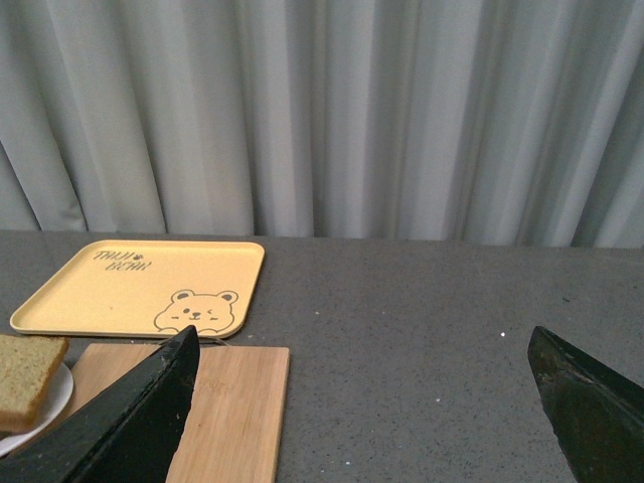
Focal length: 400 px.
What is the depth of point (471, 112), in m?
0.62
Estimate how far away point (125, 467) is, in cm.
6.9
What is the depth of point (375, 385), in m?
0.44
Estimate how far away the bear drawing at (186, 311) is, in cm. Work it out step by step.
Physical size ≈ 9.8 cm
Opposite edges: (162, 311), (232, 312)
Apparent size = √((232 − 162)² + (312 − 311)²) = 70 px
Distance = focal length × physical size ÷ apparent size = 400 × 9.8 ÷ 70 = 56.0 cm
